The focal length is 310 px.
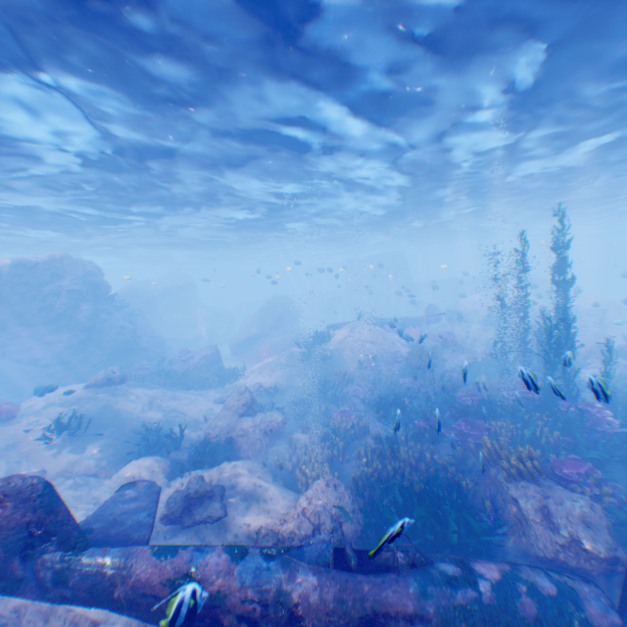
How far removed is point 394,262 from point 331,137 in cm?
3587

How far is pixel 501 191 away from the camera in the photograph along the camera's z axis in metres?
23.5

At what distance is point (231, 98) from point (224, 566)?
12.3 meters

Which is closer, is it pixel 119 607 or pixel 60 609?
pixel 119 607

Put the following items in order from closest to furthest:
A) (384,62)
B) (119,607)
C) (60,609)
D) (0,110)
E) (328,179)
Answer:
(119,607)
(60,609)
(384,62)
(0,110)
(328,179)

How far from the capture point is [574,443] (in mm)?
9445

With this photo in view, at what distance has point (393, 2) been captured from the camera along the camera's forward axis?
23.5 ft

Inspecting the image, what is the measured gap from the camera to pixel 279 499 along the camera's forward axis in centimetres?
857

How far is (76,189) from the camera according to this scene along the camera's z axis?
56.2 ft

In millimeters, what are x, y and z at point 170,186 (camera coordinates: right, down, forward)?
(-8049, -7164, 17703)

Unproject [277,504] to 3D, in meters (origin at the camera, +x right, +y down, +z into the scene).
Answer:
(-0.95, 5.08, 8.35)

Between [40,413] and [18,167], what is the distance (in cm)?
1091

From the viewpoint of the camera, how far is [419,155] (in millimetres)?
15805

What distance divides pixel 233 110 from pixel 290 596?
43.2 feet

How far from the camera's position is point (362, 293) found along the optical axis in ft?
154

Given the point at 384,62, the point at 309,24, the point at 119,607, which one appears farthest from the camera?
the point at 384,62

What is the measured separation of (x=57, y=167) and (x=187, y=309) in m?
29.4

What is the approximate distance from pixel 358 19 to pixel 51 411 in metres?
17.6

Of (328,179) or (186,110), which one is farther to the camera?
(328,179)

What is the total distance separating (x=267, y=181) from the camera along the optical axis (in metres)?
18.0

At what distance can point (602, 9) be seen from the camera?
774cm

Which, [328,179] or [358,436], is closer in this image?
[358,436]

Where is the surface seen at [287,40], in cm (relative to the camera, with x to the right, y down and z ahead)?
(-66, -698, 802)
